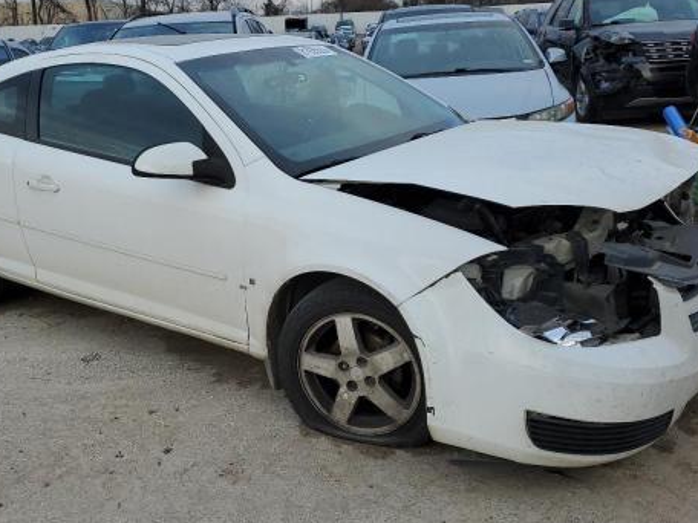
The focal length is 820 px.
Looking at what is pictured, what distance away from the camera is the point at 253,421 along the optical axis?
3482 mm

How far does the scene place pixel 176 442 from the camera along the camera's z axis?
3316 mm

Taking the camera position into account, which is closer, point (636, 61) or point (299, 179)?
point (299, 179)

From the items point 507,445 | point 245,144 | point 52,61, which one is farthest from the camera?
point 52,61

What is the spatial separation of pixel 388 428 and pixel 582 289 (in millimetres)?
880

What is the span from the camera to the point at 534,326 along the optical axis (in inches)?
109

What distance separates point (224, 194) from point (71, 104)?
125cm

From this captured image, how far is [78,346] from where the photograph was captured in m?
4.33

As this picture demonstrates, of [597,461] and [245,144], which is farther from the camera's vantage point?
[245,144]

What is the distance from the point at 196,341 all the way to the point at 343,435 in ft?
4.51

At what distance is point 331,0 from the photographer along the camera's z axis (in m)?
78.1

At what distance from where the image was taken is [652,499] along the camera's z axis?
2859 millimetres

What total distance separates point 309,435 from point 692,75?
6.56m

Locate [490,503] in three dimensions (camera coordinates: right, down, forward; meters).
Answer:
(0.48, 0.83, 2.86)

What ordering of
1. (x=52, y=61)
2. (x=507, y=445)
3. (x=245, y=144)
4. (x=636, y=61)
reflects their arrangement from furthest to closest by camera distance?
1. (x=636, y=61)
2. (x=52, y=61)
3. (x=245, y=144)
4. (x=507, y=445)

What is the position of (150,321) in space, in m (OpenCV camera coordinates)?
(-0.94, 0.29, 3.86)

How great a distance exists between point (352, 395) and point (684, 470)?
121cm

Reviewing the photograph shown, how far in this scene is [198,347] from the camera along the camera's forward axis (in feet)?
14.0

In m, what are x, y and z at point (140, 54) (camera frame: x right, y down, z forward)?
(-0.99, -0.99, 3.86)

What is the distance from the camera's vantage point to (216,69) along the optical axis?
3780mm

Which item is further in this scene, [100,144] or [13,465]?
[100,144]

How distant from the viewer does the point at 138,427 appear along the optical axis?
3449mm

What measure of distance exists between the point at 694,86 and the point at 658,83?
4.01 feet
